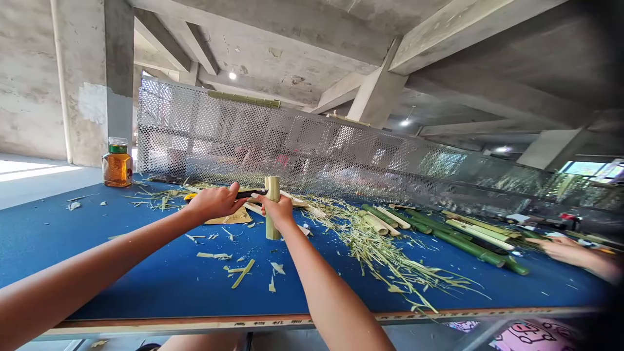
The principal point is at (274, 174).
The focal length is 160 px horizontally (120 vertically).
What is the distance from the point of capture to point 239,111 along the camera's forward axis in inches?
25.66

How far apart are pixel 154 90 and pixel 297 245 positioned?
83.5cm

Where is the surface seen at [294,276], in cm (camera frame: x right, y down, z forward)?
(3.7, 24.6, 28.3)

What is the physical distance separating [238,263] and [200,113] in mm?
698

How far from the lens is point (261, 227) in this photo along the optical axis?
429 millimetres

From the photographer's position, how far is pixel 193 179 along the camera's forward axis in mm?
722

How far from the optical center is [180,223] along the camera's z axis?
256 mm

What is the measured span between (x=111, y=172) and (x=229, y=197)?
47.8 cm

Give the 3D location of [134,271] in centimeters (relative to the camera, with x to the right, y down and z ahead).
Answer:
(-21.9, 20.0, 24.3)

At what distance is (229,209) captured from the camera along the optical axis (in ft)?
1.038

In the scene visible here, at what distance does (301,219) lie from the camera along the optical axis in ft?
1.729

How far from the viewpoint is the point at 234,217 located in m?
0.453

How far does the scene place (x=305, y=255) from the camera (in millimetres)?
264

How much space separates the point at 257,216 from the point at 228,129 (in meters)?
0.505

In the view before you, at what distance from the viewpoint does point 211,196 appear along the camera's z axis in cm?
30.6

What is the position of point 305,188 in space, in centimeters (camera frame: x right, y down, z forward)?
(18.7, 11.3, 93.6)

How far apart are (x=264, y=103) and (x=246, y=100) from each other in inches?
2.90
